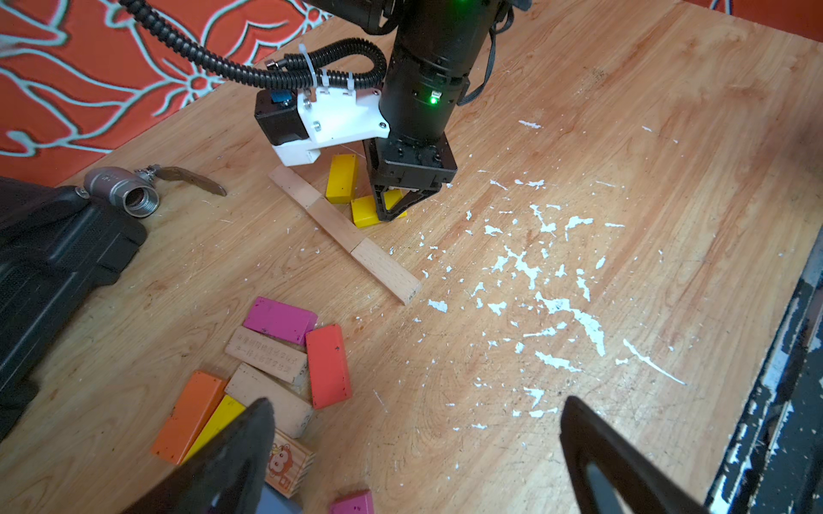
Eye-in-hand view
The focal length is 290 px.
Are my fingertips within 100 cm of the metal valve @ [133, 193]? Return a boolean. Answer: True
